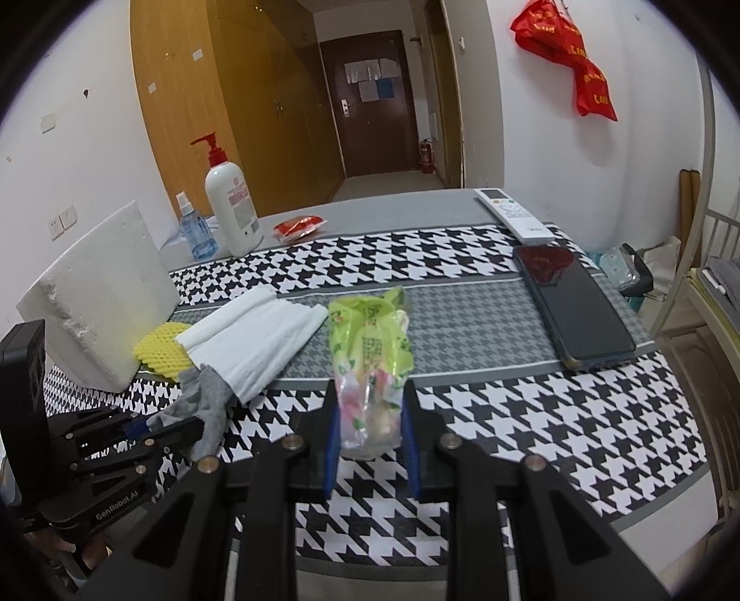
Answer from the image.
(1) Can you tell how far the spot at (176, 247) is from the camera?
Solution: about 53.9 centimeters
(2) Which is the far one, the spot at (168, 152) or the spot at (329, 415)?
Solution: the spot at (168, 152)
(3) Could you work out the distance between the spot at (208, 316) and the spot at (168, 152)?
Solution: about 162.4 centimeters
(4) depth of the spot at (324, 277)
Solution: about 31.0 centimeters
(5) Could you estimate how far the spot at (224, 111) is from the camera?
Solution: about 100.7 centimeters
